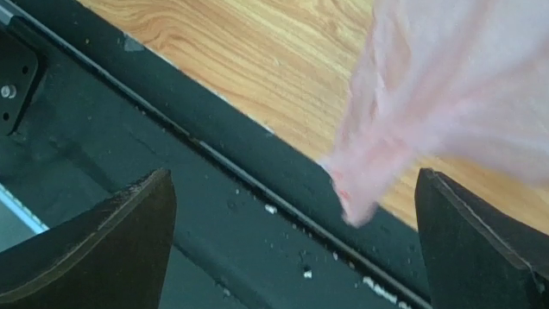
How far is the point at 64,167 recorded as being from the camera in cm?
41.3

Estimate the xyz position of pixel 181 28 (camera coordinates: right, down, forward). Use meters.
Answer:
(-0.061, -0.083, 0.364)

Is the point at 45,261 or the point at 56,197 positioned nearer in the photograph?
the point at 45,261

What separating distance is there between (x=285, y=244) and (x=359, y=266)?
4.7cm

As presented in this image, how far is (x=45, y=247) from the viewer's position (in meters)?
0.095

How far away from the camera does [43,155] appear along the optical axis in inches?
16.59

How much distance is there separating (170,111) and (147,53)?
46 millimetres

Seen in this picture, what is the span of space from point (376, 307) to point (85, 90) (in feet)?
0.821

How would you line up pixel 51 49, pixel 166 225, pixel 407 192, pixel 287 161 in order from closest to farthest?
pixel 166 225, pixel 407 192, pixel 287 161, pixel 51 49

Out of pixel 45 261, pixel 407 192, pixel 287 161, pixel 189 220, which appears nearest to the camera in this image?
pixel 45 261

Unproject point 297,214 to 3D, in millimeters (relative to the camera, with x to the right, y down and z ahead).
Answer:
(14, 36, 343)

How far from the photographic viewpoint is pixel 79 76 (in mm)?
405

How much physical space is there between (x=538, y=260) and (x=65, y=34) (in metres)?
0.420

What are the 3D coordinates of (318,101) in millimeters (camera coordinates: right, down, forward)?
(27, -32, 327)

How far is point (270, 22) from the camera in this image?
33.6 centimetres

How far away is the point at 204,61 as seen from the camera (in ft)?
1.175

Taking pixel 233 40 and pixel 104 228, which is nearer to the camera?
pixel 104 228

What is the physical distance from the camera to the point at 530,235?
0.096 meters

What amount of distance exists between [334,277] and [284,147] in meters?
0.083

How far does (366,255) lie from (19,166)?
0.274 m

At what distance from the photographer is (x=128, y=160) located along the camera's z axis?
15.36 inches

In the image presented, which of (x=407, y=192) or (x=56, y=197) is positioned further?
(x=56, y=197)

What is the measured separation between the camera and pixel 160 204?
5.38 inches
